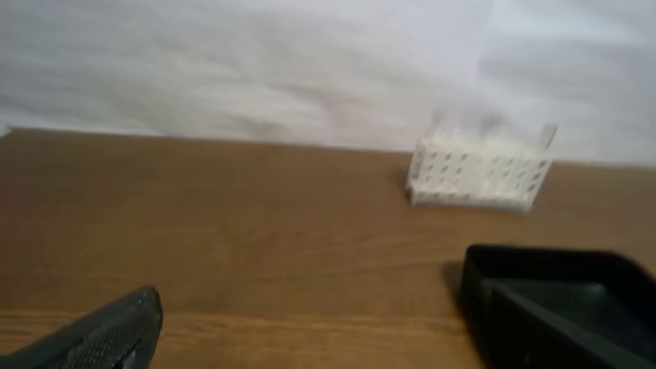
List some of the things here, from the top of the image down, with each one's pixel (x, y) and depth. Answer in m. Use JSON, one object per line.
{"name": "white plastic basket", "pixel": [444, 169], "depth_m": 0.444}
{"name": "black plastic tray", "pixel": [526, 308], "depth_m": 0.081}

